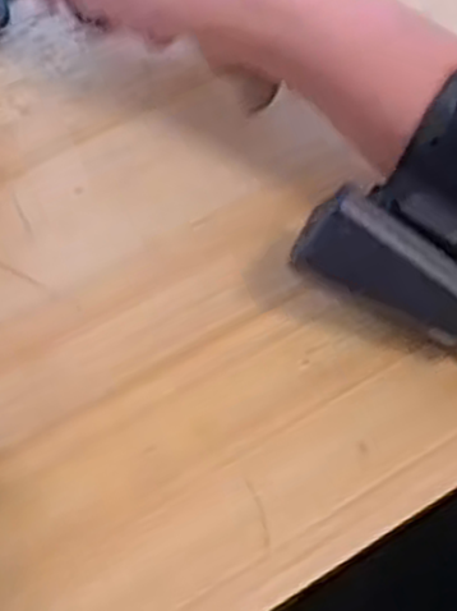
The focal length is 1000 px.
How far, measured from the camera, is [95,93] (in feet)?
1.325

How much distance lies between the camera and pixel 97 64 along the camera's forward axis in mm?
408

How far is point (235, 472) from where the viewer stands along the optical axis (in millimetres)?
348

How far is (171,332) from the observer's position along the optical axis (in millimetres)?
367

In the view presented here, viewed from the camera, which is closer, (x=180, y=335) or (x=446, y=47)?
(x=446, y=47)

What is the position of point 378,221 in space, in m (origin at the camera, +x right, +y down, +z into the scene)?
(0.049, -0.028, 0.331)

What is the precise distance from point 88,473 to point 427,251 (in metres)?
0.135

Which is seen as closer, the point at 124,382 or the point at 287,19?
the point at 287,19

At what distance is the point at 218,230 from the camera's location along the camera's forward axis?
38.1 centimetres

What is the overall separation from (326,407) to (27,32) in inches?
7.90

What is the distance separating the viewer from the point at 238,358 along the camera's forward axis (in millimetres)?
362

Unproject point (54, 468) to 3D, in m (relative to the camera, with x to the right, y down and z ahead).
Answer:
(-0.059, 0.054, 0.347)

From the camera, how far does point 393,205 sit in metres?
0.334

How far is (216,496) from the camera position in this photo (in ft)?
1.133

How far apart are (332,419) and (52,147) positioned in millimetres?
153

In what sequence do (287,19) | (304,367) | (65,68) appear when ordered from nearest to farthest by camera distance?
(287,19), (304,367), (65,68)

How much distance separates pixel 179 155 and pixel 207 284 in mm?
55

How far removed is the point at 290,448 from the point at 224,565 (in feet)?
0.142

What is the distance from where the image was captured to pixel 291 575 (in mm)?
338

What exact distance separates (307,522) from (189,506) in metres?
0.039

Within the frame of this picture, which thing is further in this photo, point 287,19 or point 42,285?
point 42,285

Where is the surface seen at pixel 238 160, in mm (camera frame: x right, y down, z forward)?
(4, -56, 388)

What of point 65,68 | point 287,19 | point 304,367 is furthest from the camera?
point 65,68
